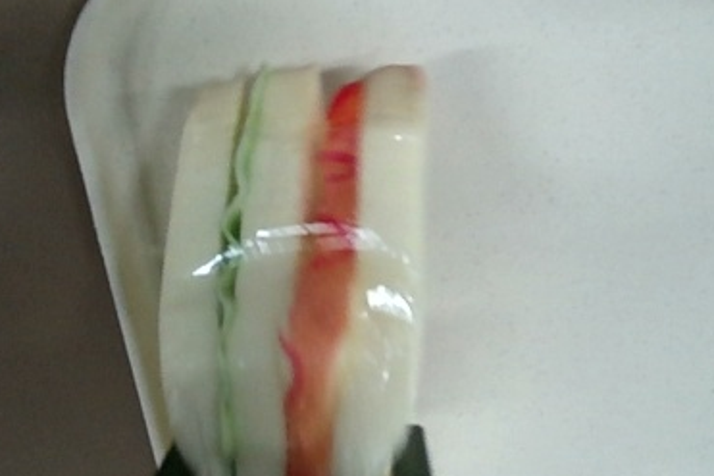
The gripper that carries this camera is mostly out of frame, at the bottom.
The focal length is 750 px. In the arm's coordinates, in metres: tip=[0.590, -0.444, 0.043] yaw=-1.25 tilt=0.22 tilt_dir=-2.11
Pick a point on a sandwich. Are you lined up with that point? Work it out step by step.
Sandwich: at (301, 349)
Going straight down, the gripper lands at: (305, 461)
Gap right in the image ≈ 0.000 m
Gap up in the image ≈ 0.040 m
Image right, in the arm's axes = (cos(yaw), sin(yaw)) = (cos(-1.25), sin(-1.25)) = (0.315, -0.949)
Image up, in the arm's axes = (-sin(yaw), cos(yaw)) = (0.949, 0.315)
Move = gap right × image right + gap up × image up = 0.000 × (0.315, -0.949) + 0.040 × (0.949, 0.315) = (0.038, 0.013) m
Target = tip + move = (0.590, -0.444) + (0.038, 0.013) = (0.628, -0.431) m
Distance to move = √(0.038² + 0.013²) = 0.040 m
Lined up (within 0.02 m)? 0.040 ≥ 0.02, so no
